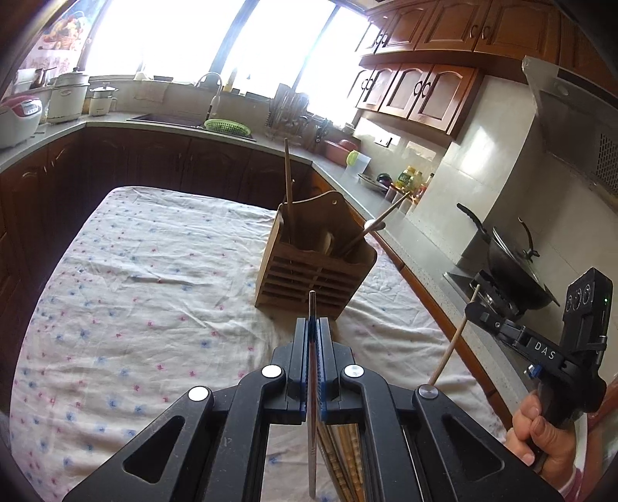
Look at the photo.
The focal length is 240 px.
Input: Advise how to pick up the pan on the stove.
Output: Grasp it by its handle.
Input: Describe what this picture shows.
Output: A gripper holds a thin stick over a table covered with a patterned white cloth in a kitchen, while a person's hand holds another gripper device on the right.
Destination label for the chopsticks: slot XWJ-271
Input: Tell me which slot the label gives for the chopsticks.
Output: The label gives slot XWJ-271.
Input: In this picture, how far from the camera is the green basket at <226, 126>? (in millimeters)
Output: Its depth is about 1105 millimeters.
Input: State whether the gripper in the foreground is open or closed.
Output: The gripper is closed, with its jaws together around a thin stick.
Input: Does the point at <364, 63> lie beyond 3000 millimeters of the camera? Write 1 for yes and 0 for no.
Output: 0
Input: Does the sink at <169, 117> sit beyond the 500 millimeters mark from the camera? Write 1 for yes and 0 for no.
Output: 1
